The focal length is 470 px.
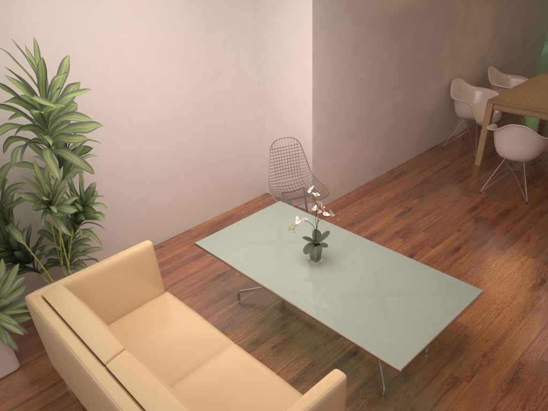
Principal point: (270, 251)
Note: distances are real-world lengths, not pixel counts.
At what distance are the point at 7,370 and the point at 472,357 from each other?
3.28 metres

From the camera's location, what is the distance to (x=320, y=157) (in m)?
4.87

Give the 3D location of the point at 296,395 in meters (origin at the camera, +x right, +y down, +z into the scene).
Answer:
(0.14, 0.79, 2.59)

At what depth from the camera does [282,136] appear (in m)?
4.97

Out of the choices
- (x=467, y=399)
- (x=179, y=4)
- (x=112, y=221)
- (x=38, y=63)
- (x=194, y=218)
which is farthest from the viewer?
(x=194, y=218)

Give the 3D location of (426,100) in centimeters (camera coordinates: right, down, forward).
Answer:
(196, -189, 592)

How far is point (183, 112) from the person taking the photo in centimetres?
437

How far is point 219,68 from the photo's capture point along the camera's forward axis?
446 centimetres

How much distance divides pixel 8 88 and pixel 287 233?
6.87ft

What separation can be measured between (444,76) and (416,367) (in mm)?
4253

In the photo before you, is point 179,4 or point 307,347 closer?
point 307,347

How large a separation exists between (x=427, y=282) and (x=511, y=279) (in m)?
1.34

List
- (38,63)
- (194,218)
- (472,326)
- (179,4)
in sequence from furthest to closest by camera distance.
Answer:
(194,218), (179,4), (472,326), (38,63)

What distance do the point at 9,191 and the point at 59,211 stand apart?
0.34 metres

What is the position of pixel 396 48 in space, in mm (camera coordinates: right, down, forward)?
(1351, -2178, 5069)

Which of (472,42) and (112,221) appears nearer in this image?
(112,221)

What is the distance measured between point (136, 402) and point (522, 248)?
3768 millimetres

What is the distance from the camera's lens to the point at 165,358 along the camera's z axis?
2866 mm

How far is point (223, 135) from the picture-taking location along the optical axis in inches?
189

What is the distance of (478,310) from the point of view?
3702 mm

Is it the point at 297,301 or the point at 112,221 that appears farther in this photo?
the point at 112,221

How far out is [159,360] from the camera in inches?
112

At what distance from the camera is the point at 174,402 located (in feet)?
6.80
